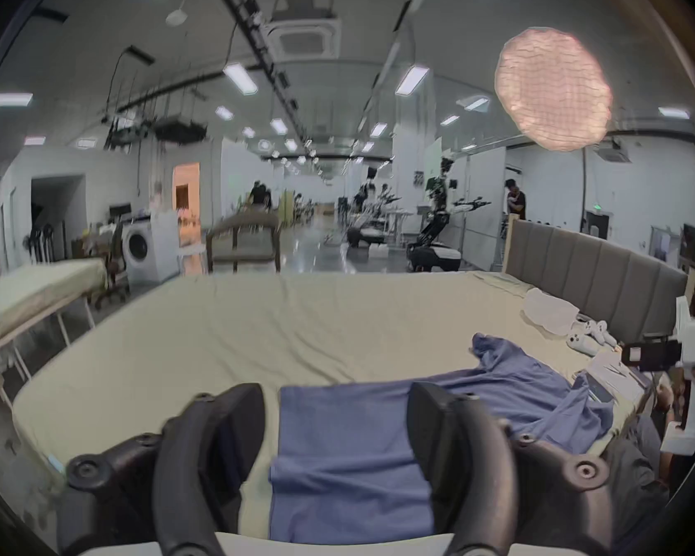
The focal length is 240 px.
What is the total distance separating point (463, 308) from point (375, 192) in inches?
147.10

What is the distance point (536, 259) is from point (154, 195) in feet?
28.979

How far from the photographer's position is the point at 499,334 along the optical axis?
639mm

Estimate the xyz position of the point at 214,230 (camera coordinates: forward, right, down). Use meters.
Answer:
(1.687, -1.082, -0.395)

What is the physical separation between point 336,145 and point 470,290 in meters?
8.251

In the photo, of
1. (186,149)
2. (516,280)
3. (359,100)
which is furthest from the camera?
(359,100)

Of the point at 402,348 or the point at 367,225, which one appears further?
the point at 367,225

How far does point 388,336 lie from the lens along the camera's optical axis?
0.633 m

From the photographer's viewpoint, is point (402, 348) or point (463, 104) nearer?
point (402, 348)

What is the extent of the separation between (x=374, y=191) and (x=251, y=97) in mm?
5747

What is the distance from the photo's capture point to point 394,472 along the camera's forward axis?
25.8 cm

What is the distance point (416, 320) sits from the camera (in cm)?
73.2

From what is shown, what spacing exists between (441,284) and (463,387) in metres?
0.706

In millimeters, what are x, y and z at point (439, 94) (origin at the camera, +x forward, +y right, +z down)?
(5575, 2993, -5776)

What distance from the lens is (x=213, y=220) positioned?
630.6 centimetres

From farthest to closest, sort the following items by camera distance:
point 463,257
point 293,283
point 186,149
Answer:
point 186,149 > point 463,257 > point 293,283

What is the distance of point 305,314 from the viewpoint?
74.3 centimetres

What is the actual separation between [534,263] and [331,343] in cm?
120.9

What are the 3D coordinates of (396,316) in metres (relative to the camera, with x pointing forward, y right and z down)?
(0.757, 0.162, 0.126)

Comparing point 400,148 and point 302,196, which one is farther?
point 302,196

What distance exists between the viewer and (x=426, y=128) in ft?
17.879

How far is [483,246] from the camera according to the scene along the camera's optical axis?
3.054 metres

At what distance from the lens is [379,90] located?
5.419m
